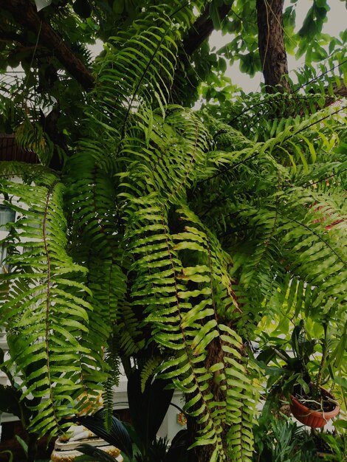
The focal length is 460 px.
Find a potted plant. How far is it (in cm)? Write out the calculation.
Pixel: (301, 378)
Endpoints: (293, 330), (319, 427)
Apparent span = sqrt((319 - 293)^2 + (427 - 330)^2) = 100 px
Real span ≈ 46.9 cm
Distance = focal length * real span / apparent span = 460 * 46.9 / 100 = 215.7 cm
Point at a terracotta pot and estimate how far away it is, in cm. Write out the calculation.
Pixel: (311, 414)
Endpoints: (290, 409), (337, 414)
Apparent span = sqrt((337 - 290)^2 + (414 - 409)^2) = 47 px
Real span ≈ 20.3 cm
Distance = focal length * real span / apparent span = 460 * 20.3 / 47 = 198.7 cm
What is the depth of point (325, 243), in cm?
122.4
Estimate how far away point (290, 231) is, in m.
1.275
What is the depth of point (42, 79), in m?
2.153
